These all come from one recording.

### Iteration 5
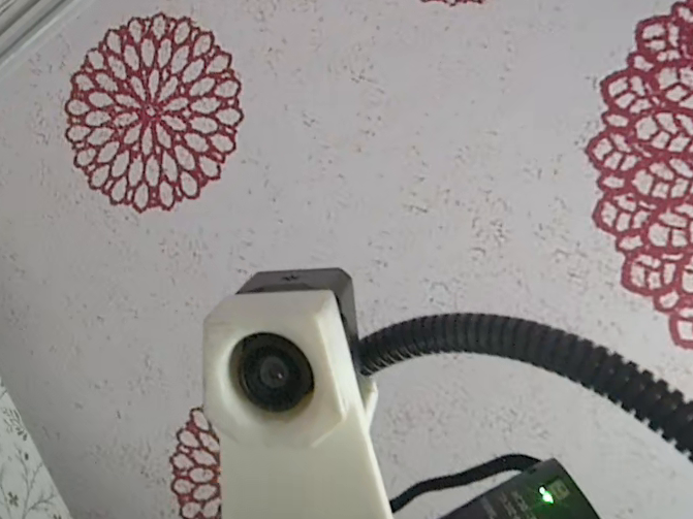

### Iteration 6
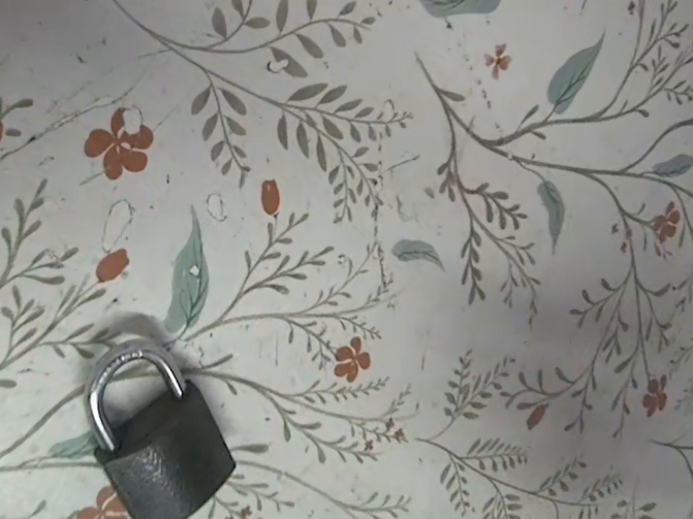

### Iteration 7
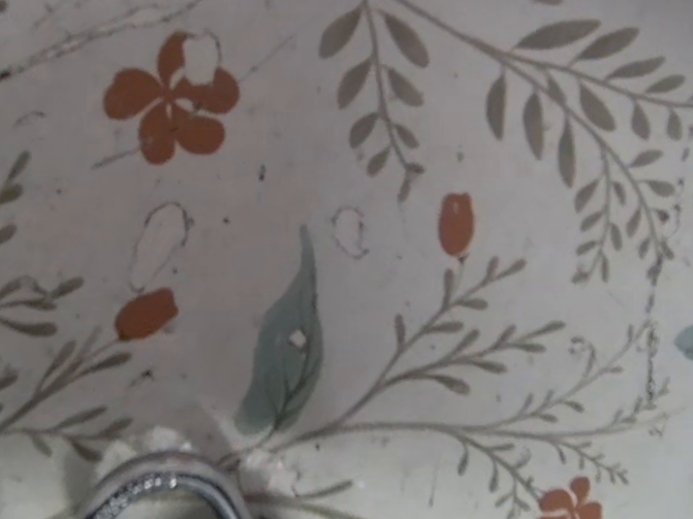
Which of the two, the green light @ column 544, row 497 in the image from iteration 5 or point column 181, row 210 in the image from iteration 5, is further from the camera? point column 181, row 210 in the image from iteration 5
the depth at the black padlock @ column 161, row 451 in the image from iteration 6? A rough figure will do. ~179 millimetres
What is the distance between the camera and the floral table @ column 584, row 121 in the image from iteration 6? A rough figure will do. ~276 millimetres
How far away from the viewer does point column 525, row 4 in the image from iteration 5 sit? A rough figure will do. ~715 millimetres
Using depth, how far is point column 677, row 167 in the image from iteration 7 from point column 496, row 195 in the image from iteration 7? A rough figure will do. ~33 millimetres
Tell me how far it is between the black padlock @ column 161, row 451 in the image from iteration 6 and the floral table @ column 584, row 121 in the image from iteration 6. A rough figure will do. ~189 millimetres
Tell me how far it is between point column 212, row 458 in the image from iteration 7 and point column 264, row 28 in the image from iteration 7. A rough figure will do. ~63 millimetres
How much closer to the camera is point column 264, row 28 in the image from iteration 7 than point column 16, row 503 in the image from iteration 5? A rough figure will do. 503 millimetres
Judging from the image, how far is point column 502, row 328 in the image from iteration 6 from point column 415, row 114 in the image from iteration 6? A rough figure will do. ~91 millimetres
